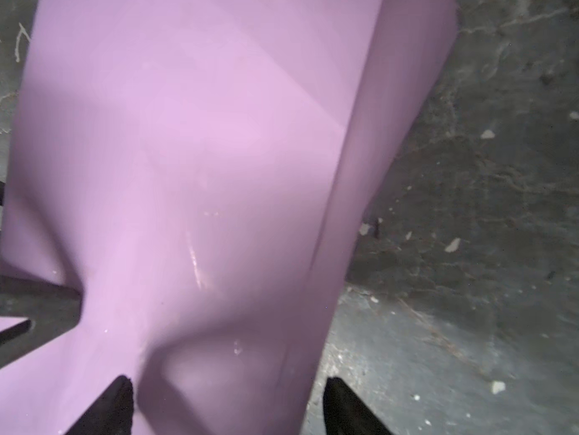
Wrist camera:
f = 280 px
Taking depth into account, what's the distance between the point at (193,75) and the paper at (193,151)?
1.8 centimeters.
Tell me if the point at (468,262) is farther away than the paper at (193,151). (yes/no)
Yes.
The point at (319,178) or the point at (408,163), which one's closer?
The point at (319,178).
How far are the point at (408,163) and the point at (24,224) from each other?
16.6 centimeters.
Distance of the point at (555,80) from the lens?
13.5 centimeters.
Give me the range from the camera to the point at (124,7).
7.2 centimeters.
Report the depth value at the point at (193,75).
7.0 centimeters.
